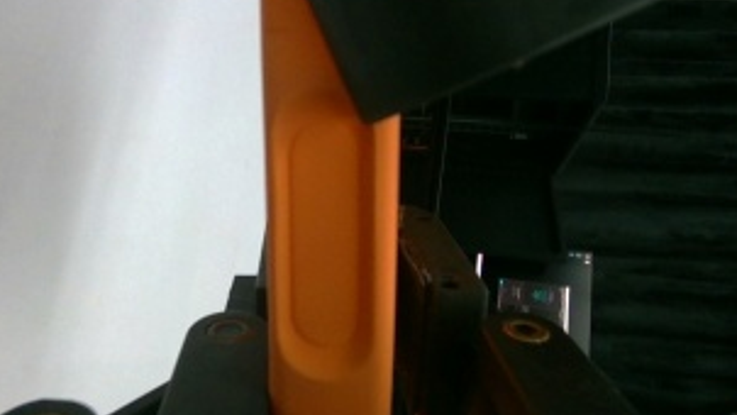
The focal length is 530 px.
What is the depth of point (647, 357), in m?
1.90
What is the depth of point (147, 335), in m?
0.27
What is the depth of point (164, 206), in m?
0.27
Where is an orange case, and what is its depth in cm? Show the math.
Pixel: (333, 155)
Edges: (268, 218), (395, 215)
Span in pixels = sqrt((395 - 268)**2 + (218 - 215)**2) = 127 px
True span ~ 1.3 cm
Distance = focal length * true span / span in pixels = 530 * 1.3 / 127 = 5.4 cm
